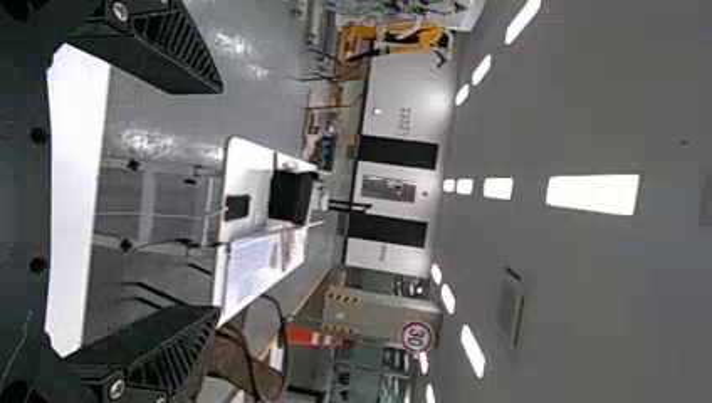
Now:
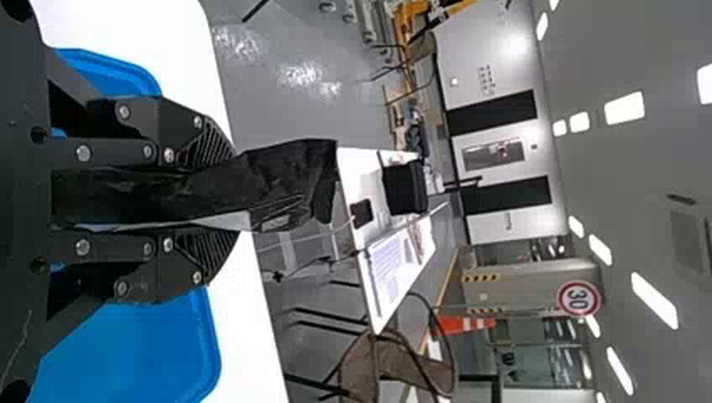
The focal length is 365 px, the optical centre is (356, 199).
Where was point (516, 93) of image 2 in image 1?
[425, 142]
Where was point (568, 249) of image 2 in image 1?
[424, 291]
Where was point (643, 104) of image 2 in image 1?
[512, 190]
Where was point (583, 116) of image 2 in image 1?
[469, 182]
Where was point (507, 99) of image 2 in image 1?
[416, 145]
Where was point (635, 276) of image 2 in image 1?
[466, 328]
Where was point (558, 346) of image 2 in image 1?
[391, 375]
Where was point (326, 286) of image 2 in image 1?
[181, 268]
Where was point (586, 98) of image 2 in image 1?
[476, 168]
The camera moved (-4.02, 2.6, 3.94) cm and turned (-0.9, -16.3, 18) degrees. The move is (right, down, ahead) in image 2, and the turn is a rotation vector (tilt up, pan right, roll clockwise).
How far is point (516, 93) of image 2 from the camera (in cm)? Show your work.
In image 1: (425, 142)
Lens distortion: small
Corrected for the turn = (425, 142) rotated by (0.9, 16.3, -18) degrees = (515, 93)
Disparity in x = 515 - 516 = -1 px, too small to triangulate
Estimated depth ≈ 811.7 cm
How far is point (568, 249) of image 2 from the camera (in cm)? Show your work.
In image 1: (424, 291)
Lens distortion: small
Corrected for the turn = (424, 291) rotated by (0.9, 16.3, -18) degrees = (567, 249)
Disparity in x = 567 - 568 = -1 px, too small to triangulate
Estimated depth ≈ 825.0 cm
